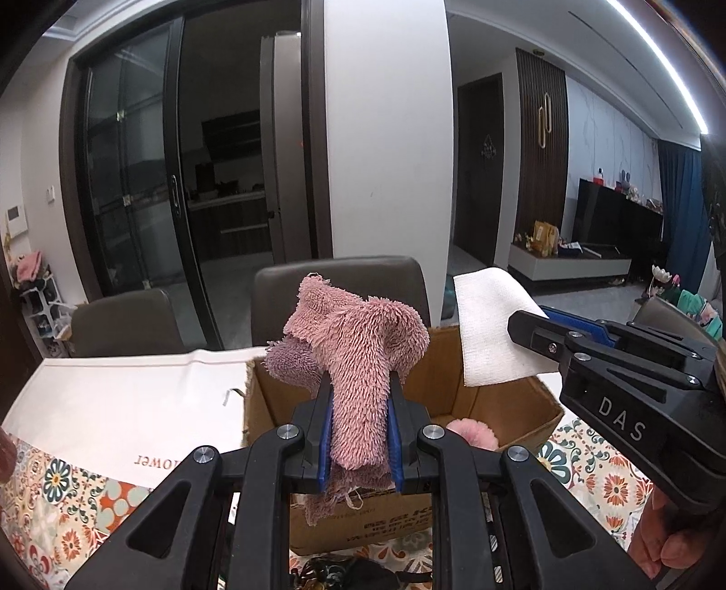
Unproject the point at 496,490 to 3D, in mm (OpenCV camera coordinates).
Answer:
(39, 52, 61)

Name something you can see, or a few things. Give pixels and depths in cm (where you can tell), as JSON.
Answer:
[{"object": "white runner", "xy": [123, 400]}, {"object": "open cardboard box", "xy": [513, 409], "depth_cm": 22.4}, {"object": "white cloth", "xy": [490, 327], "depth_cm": 14.7}, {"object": "patterned floral cloth", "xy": [64, 495]}, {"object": "fluffy pink cloth", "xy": [359, 350], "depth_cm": 10.7}]

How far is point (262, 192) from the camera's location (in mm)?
2713

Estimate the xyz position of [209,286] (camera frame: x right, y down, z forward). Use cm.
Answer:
(-148.9, -22.5, 248.7)

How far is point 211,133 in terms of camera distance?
7.998ft

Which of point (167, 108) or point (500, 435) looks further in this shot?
point (167, 108)

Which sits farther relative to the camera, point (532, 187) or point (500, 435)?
point (532, 187)

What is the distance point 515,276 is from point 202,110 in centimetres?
381.7

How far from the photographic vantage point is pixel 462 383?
0.311 metres

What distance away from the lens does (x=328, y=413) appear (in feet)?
0.294

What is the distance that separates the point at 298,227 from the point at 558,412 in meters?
1.373

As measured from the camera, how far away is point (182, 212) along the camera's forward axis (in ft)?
3.652

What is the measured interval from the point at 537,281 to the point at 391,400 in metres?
2.461

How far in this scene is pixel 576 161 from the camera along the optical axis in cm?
187.9

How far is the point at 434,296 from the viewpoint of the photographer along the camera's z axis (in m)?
1.488

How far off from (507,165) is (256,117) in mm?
2706

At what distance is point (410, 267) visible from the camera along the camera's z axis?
0.577 meters

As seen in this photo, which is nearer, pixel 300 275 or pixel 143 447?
pixel 143 447
